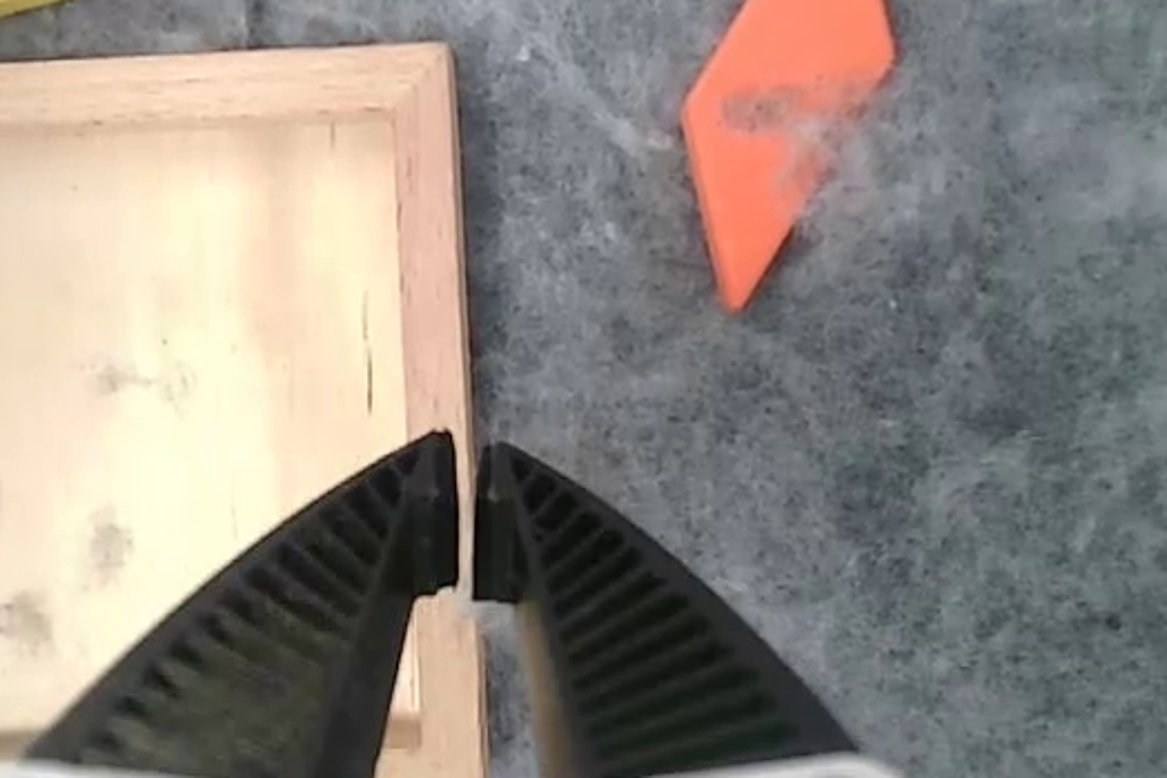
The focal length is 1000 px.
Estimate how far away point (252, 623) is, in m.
0.096
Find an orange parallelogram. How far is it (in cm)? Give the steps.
Position in the image: (787, 76)
Endpoints: (721, 40), (849, 118)
Size in pixels = sqrt((849 - 721)^2 + (118 - 40)^2) = 150 px
Real size ≈ 2.5 cm
Distance from the camera = focal length * real size / size in pixels = 1000 * 2.5 / 150 = 16.7 cm
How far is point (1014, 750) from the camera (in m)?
0.172
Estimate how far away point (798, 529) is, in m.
0.172
